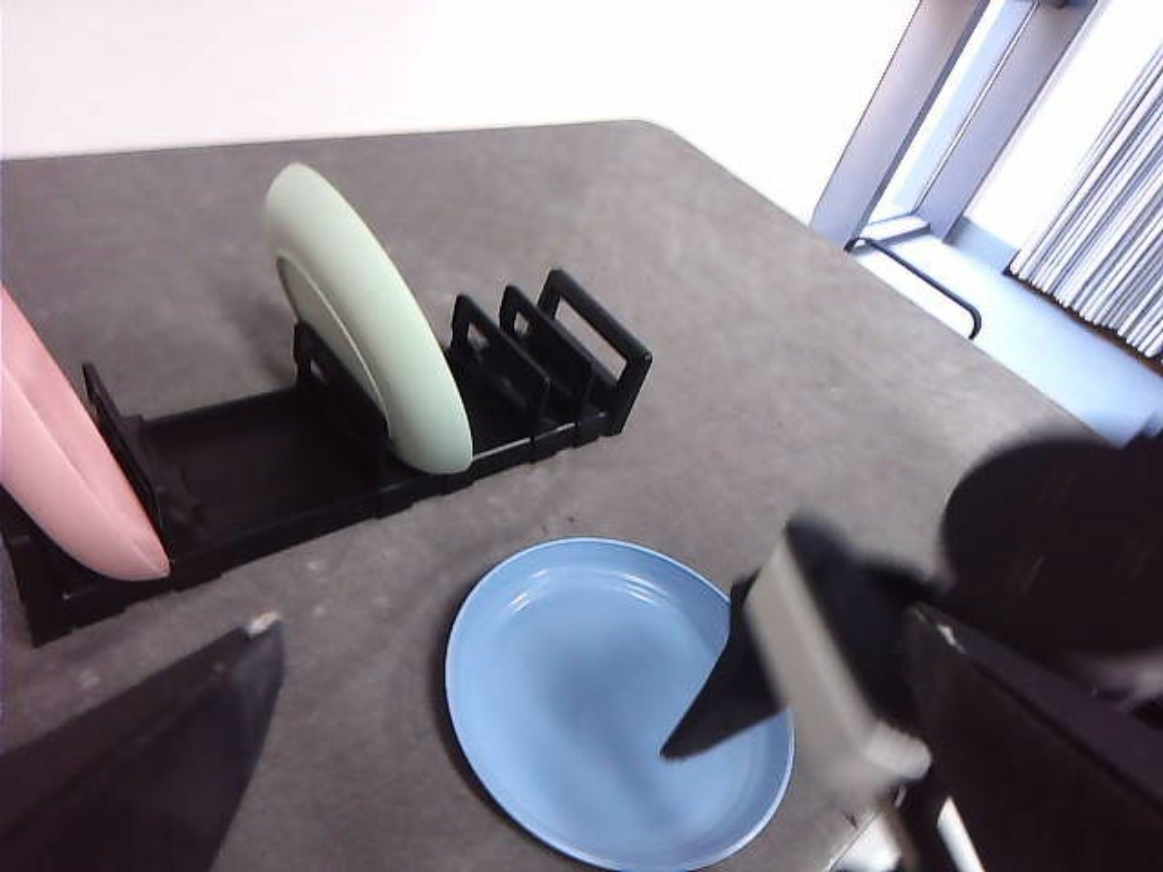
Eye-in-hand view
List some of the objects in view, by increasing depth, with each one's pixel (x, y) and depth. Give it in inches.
- pink plate: [55, 462]; 12.5 in
- light green plate: [337, 277]; 15.8 in
- blue plate: [569, 667]; 18.8 in
- black dish rack: [222, 487]; 19.6 in

